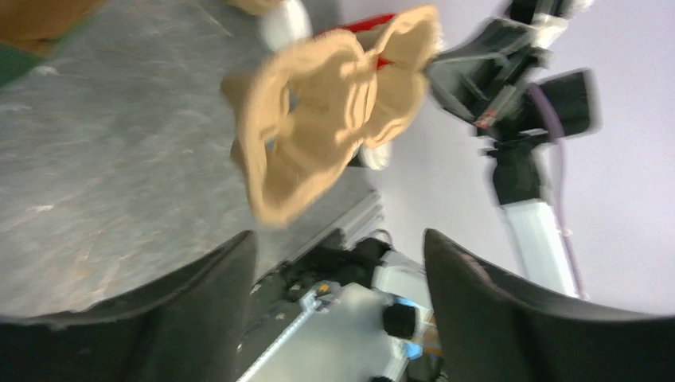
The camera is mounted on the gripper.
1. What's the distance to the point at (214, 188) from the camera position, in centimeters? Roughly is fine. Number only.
48
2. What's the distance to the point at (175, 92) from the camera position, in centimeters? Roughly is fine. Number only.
43
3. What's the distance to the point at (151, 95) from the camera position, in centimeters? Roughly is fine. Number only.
40
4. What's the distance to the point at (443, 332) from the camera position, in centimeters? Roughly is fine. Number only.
12
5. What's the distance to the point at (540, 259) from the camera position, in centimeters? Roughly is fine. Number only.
44
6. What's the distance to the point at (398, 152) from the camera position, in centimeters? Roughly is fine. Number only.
86
